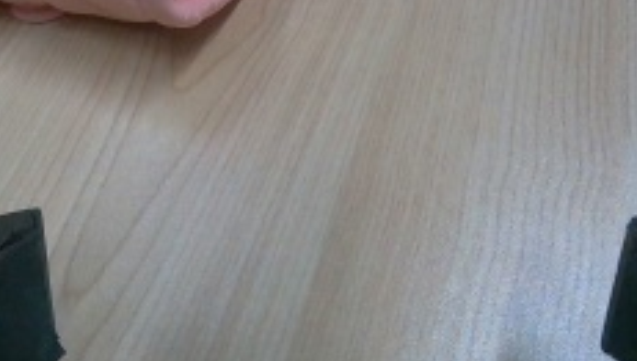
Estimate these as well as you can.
[request] Which is the more distant of the surface at (x=274, y=48) and the surface at (x=197, y=329)?
[reply] surface at (x=274, y=48)
[request] Which is the more distant of the surface at (x=62, y=152) and the surface at (x=293, y=17)?
[reply] surface at (x=293, y=17)
[request] What is the distance between the camera and the surface at (x=9, y=125)? Answer in cm. Just the number.
[reply] 14.7
[request] What's the z-distance of the surface at (x=161, y=128) from the camera? Answer in cm. Just the number.
[reply] 14.6
[request] How far is the surface at (x=390, y=108) from where the picture was taken? Answer in cm. Just the number.
[reply] 14.9
